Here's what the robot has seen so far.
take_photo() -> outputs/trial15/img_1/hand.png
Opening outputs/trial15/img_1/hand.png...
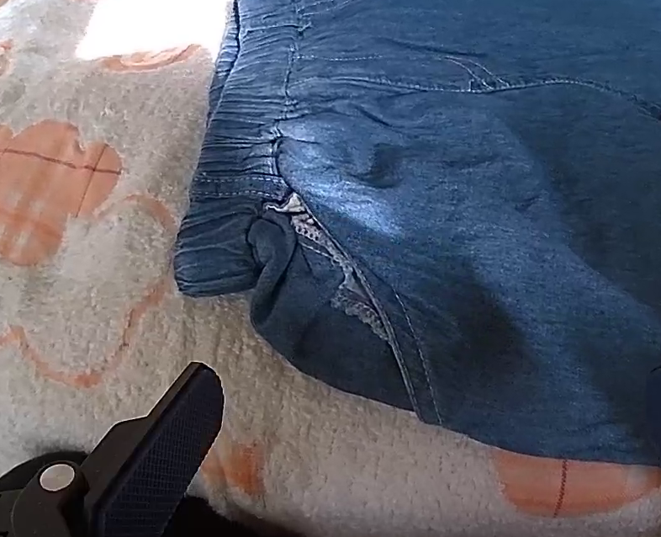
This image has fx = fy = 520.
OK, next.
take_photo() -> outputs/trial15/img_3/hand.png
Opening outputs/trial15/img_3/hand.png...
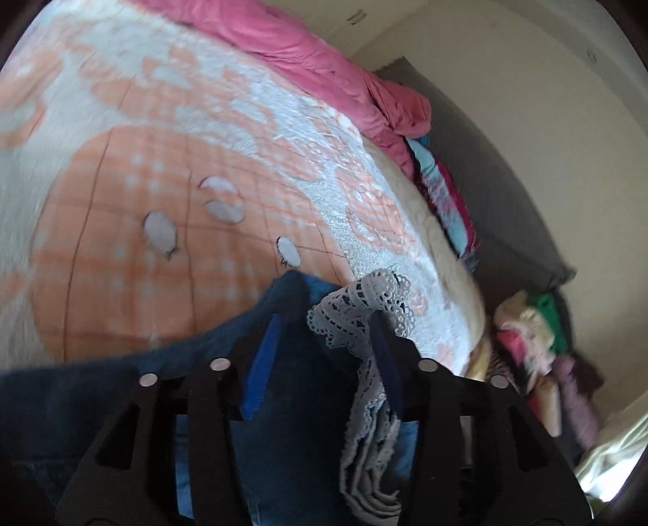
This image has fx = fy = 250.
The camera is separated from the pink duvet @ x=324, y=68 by 62.5 cm.
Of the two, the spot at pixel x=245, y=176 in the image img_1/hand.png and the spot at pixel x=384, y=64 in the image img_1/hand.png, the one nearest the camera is the spot at pixel x=245, y=176 in the image img_1/hand.png.
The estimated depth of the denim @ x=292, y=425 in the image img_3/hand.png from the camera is 12.1 cm.
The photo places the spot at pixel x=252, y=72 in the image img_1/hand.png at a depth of 24.2 cm.
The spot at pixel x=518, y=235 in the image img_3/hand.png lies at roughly 111.5 cm from the camera.
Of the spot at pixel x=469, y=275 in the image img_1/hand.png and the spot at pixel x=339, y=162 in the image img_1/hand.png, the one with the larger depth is the spot at pixel x=339, y=162 in the image img_1/hand.png.
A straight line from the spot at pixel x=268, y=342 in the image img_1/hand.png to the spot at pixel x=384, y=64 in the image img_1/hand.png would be 14.9 cm long.
